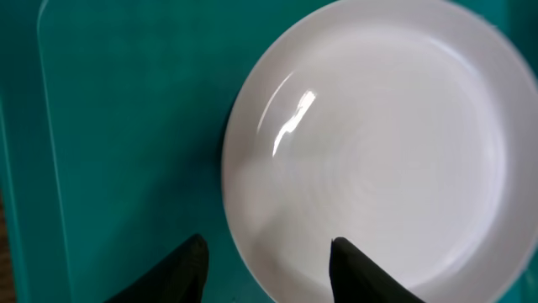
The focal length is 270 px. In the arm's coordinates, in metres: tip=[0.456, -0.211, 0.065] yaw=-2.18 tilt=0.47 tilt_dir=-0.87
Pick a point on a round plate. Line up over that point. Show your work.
Round plate: at (380, 156)
Spot straight below the gripper: (256, 216)
Error right in the picture ≈ 0.073 m
Error up in the picture ≈ 0.032 m
Picture right, in the arm's axes = (cos(yaw), sin(yaw)) = (cos(-2.18), sin(-2.18)) = (-0.572, -0.820)
Picture up, in the arm's axes = (-sin(yaw), cos(yaw)) = (0.820, -0.572)
Move = error right * picture right + error up * picture up = 0.073 * (-0.572, -0.820) + 0.032 * (0.820, -0.572) = (-0.016, -0.078) m
Goal = tip + move = (0.456, -0.211) + (-0.016, -0.078) = (0.440, -0.289) m
Distance to move = sqrt((-0.016)^2 + (-0.078)^2) = 0.080 m
Lined up to begin with (within 0.02 m)? 0.080 >= 0.02, so no
